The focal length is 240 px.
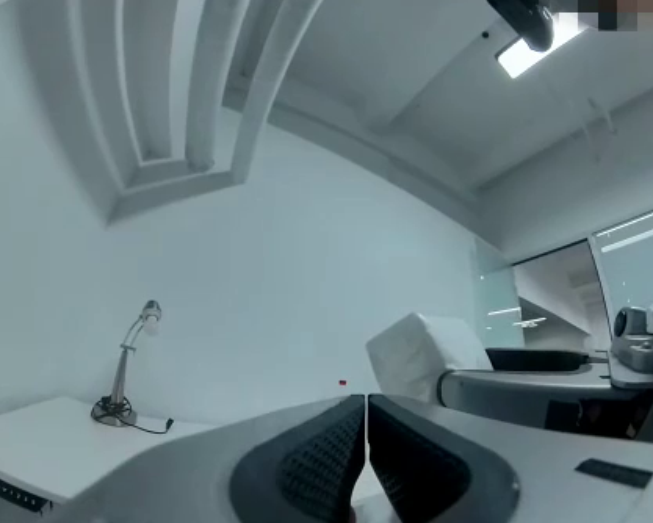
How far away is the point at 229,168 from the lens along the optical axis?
116.6 cm

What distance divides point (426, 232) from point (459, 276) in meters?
0.455

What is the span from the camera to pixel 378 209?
152.2 centimetres

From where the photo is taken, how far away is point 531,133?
6.093ft

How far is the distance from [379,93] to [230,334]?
6.919 feet

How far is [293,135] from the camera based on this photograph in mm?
1436

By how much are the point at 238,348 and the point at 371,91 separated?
2191 mm

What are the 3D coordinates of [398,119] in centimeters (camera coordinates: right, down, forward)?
(68.6, -145.8, 215.2)

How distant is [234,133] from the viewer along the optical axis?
1248 mm

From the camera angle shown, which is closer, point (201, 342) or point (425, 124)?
point (201, 342)

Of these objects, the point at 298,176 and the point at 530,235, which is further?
the point at 530,235

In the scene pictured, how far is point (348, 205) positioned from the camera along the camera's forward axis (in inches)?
55.80

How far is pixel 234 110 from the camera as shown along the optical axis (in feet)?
4.304

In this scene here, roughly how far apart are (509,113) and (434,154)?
3.060 ft

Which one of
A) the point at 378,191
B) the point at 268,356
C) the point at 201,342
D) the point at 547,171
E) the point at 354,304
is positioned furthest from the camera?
the point at 547,171

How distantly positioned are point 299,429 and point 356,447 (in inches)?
1.49

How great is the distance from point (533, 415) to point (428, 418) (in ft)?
0.198

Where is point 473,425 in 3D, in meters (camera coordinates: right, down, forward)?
(0.049, 0.057, 0.060)

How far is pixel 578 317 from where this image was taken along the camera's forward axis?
132.09 inches

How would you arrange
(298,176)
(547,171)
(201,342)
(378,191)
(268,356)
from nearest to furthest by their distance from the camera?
(201,342) < (268,356) < (298,176) < (378,191) < (547,171)

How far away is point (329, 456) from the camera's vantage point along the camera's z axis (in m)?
0.071

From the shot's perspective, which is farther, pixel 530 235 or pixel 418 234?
pixel 530 235

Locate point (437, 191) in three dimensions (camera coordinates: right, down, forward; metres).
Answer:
(1.132, -0.746, 2.244)
